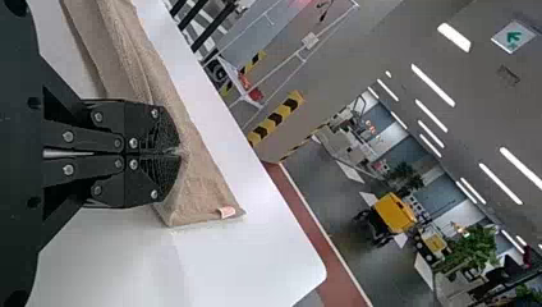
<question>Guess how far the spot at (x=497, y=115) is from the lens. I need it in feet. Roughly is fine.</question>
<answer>That's 14 feet.</answer>
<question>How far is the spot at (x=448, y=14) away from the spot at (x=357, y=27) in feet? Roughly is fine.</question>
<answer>3 feet or so.</answer>
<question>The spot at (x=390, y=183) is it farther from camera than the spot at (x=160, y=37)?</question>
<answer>yes</answer>
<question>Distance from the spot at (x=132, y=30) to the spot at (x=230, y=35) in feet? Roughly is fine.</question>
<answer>Around 8 feet.</answer>
